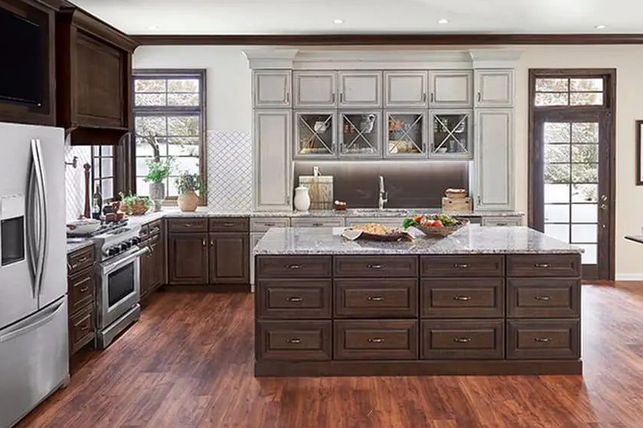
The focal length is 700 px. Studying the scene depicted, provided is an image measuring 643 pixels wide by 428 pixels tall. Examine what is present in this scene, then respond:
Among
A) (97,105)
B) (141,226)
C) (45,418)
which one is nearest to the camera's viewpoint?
(45,418)

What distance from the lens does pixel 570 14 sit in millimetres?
6494

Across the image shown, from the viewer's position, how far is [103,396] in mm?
4157

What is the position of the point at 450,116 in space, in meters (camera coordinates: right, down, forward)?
(1.41, -1.06, 7.56)

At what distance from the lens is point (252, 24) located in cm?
696

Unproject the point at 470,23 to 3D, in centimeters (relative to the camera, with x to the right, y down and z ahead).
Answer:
(148, -189, 689)

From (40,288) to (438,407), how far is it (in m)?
2.30

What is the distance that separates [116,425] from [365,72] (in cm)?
486

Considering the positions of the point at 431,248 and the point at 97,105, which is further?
the point at 97,105

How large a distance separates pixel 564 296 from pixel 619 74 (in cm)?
435

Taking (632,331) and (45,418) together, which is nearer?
(45,418)

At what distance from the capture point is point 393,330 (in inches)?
175

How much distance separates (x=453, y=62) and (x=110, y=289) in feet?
14.1

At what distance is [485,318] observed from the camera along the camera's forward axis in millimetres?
4452

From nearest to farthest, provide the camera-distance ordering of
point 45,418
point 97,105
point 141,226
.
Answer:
point 45,418
point 97,105
point 141,226

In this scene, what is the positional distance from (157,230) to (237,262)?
90cm

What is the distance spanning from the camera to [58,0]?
414 cm

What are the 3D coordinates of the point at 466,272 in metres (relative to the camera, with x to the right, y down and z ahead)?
(0.93, 0.37, 4.44)

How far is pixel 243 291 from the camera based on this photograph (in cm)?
748

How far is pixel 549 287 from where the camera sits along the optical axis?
14.6 feet

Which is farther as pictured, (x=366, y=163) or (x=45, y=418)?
(x=366, y=163)

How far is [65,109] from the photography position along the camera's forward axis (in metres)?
4.62

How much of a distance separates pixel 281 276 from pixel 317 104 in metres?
3.44
